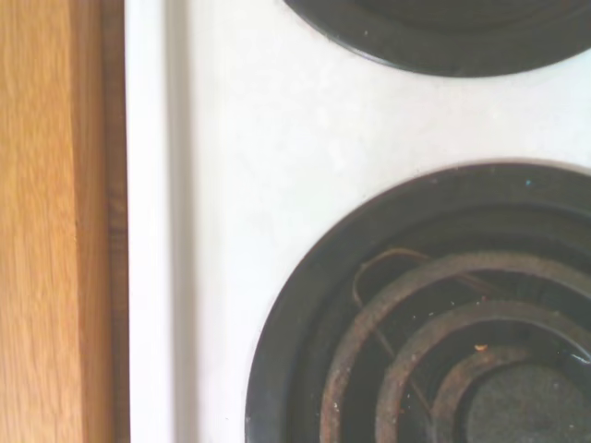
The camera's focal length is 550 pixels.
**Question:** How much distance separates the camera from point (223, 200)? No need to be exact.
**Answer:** around 22 cm

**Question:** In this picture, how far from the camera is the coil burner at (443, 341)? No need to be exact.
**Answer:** around 20 cm

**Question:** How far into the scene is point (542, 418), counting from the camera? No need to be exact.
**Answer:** around 20 cm

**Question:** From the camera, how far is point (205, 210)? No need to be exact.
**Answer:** around 22 cm

